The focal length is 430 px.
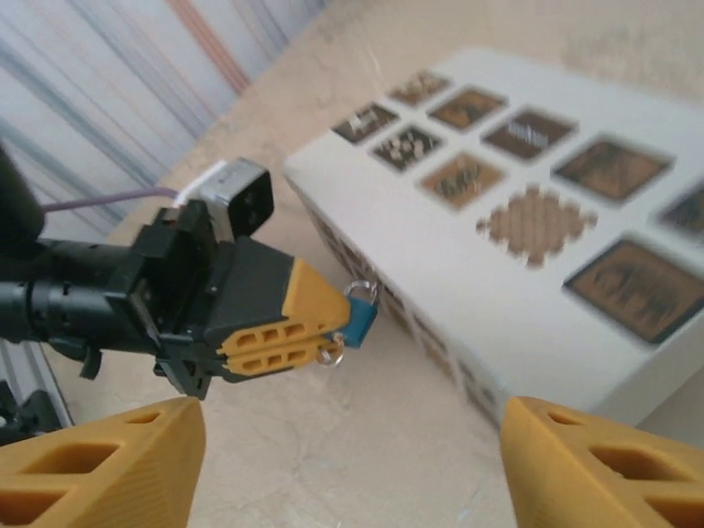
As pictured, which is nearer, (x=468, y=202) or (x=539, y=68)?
(x=468, y=202)

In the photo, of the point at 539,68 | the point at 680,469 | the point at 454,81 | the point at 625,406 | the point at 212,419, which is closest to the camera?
the point at 680,469

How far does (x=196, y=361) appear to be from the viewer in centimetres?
21.0

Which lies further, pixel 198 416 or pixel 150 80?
pixel 150 80

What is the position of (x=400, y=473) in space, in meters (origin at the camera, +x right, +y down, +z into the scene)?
(0.032, 0.130, 0.265)

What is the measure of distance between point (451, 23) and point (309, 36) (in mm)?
257

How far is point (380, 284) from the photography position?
24.1cm

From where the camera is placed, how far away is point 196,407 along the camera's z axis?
0.302 ft

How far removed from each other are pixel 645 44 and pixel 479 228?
29.5 cm

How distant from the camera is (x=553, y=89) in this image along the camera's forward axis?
25.9cm

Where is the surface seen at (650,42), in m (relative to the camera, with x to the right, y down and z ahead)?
(0.254, -0.185, 0.363)

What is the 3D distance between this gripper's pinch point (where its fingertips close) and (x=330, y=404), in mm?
229

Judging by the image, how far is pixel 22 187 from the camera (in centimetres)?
19.5

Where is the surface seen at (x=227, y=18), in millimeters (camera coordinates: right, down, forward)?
(-194, -386, 682)

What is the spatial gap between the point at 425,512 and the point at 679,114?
0.251 metres

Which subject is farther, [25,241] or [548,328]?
[25,241]

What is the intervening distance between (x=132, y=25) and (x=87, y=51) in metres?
0.072

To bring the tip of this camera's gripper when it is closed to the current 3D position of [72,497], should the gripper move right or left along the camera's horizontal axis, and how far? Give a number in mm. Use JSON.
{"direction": "left", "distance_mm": 38}

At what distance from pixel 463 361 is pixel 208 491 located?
0.237 m

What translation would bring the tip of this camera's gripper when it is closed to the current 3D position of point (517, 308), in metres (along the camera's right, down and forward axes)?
(0.069, -0.014, 0.084)

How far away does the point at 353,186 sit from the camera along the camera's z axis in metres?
0.264

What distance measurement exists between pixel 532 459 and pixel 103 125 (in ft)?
2.318

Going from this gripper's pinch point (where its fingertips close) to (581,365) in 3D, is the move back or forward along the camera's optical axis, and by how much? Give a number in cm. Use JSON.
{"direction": "forward", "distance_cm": 6.2}

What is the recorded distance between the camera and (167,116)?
2.211 ft

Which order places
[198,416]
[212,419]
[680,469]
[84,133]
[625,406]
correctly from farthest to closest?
[84,133], [212,419], [625,406], [198,416], [680,469]

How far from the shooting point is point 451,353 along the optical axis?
19.9cm

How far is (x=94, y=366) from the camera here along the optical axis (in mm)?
219
